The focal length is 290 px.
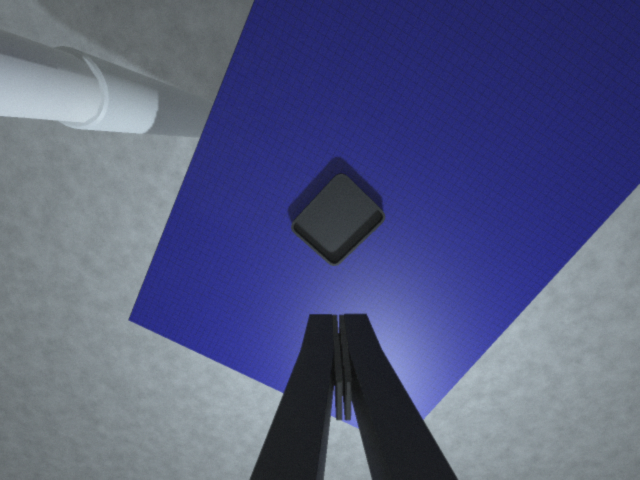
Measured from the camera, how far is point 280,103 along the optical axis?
0.356m

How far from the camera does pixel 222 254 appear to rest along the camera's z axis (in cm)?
42.2

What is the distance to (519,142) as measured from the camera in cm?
35.7

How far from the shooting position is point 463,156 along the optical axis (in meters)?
0.365

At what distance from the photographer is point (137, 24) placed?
0.981 metres

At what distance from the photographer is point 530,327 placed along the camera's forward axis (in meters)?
1.265

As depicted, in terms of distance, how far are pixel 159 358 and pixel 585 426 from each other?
212.9cm

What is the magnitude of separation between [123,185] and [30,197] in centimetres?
41.2

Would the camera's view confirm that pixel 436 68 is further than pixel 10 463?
No

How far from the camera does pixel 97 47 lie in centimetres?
100.8

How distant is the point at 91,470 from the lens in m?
1.690

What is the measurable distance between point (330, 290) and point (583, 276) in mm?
1308

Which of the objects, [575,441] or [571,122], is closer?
[571,122]

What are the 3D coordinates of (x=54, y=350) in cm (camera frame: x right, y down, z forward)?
(-132.2, 55.0, 142.9)

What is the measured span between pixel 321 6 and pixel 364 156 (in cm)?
17.2

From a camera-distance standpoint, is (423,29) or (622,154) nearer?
(423,29)

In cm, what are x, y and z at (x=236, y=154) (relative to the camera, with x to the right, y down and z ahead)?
(-11.0, -11.2, 37.7)
